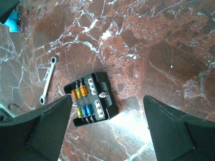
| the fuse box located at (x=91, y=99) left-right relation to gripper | Left |
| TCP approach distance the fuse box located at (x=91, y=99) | 0.04 m |
